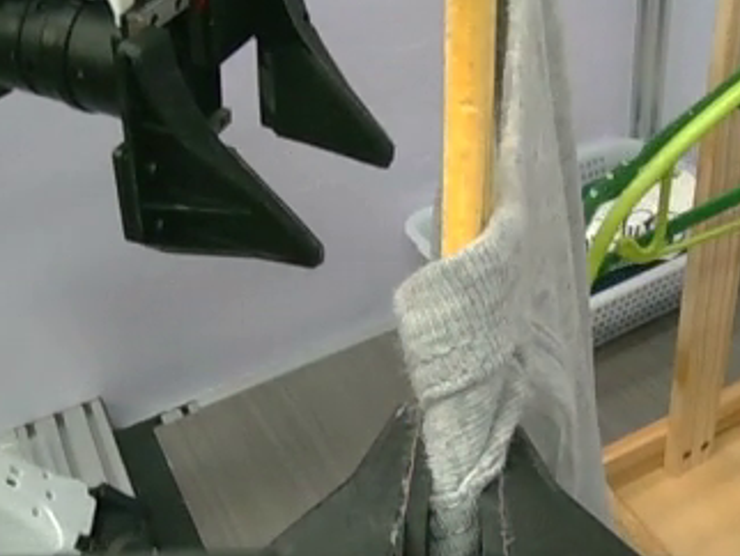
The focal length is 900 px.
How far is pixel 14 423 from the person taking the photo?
991 mm

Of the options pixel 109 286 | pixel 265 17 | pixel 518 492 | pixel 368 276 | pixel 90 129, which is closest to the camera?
pixel 518 492

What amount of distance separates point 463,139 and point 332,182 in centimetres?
89.4

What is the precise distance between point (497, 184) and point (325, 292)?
0.964 metres

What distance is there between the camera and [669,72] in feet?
3.519

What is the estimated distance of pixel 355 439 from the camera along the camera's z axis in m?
0.908

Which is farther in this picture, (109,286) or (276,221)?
(109,286)

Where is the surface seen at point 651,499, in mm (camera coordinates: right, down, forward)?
(258, 204, 794)

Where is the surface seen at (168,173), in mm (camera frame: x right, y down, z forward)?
(-84, -44, 397)

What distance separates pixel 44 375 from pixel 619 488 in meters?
0.598

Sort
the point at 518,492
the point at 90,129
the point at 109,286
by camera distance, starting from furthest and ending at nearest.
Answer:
the point at 109,286
the point at 90,129
the point at 518,492

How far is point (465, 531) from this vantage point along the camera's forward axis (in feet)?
0.336

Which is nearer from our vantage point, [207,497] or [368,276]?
[207,497]

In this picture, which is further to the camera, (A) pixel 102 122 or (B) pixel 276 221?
(A) pixel 102 122

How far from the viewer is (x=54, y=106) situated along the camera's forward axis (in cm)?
83.4

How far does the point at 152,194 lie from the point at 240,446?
56.9 centimetres

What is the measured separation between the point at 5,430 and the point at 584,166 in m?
0.731

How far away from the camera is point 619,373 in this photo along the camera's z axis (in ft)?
3.079

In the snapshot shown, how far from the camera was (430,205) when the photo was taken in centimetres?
106.8

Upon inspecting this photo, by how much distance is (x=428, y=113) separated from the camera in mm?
1009

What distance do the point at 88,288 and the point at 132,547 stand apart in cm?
33.3

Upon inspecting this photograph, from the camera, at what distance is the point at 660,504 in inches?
31.03

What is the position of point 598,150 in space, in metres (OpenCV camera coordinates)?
(0.292, -0.162, 1.127)
